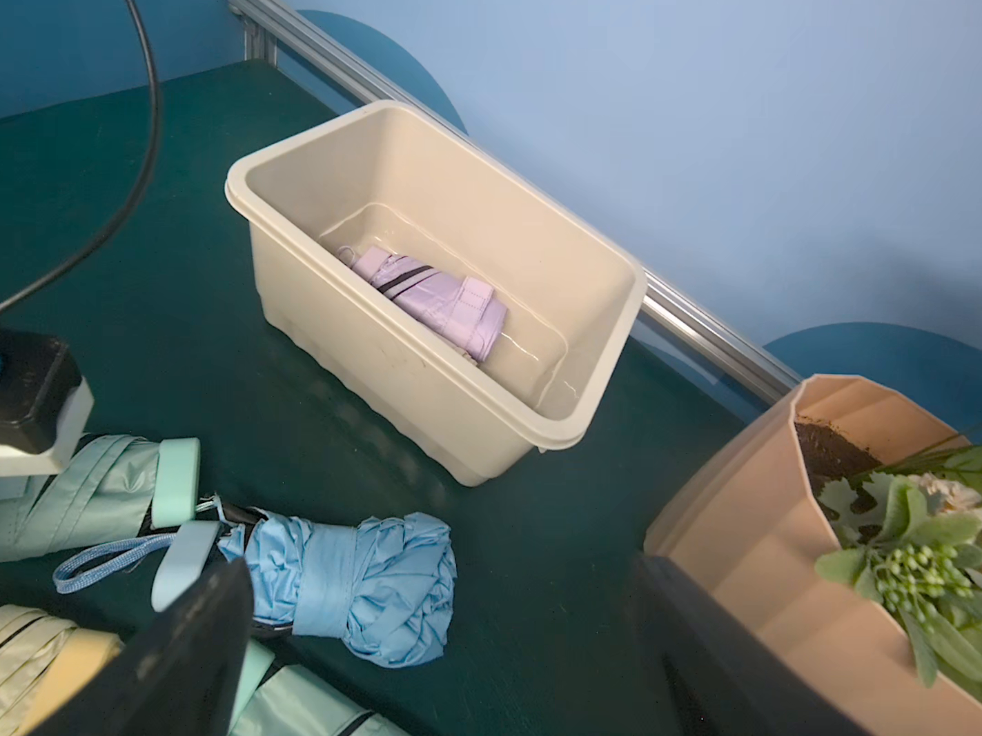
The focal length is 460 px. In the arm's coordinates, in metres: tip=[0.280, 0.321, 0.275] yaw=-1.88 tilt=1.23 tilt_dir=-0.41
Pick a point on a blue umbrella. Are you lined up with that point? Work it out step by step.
Blue umbrella: pixel (352, 583)
Spot straight below the gripper: (318, 724)
Offset right in the image ≈ 0.007 m
Offset up in the image ≈ 0.061 m
Image right, in the arm's axes = (cos(yaw), sin(yaw)) = (cos(-1.88), sin(-1.88)) = (-0.304, -0.953)
Image up, in the arm's axes = (-sin(yaw), cos(yaw)) = (0.953, -0.304)
Move = offset right × image right + offset up × image up = 0.007 × (-0.304, -0.953) + 0.061 × (0.953, -0.304) = (0.056, -0.025) m
New position = tip + move = (0.280, 0.321) + (0.056, -0.025) = (0.336, 0.296) m
Length of the move = √(0.056² + (-0.025)²) = 0.061 m
Lined up (within 0.02 m)? 0.061 ≥ 0.02, so no
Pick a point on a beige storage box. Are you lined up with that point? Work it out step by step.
Beige storage box: pixel (371, 181)
Spot straight below the gripper: (318, 724)
Offset right in the image ≈ -0.026 m (measured parallel to the ground, though from here the point appears right of the landing spot)
Offset up in the image ≈ 0.385 m
Image right, in the arm's axes = (cos(yaw), sin(yaw)) = (cos(-1.88), sin(-1.88)) = (-0.304, -0.953)
Image up, in the arm's axes = (-sin(yaw), cos(yaw)) = (0.953, -0.304)
Move = offset right × image right + offset up × image up = -0.026 × (-0.304, -0.953) + 0.385 × (0.953, -0.304) = (0.375, -0.092) m
New position = tip + move = (0.280, 0.321) + (0.375, -0.092) = (0.655, 0.229) m
Length of the move = √(0.375² + (-0.092)²) = 0.386 m
Lined up (within 0.02 m)? 0.386 ≥ 0.02, so no
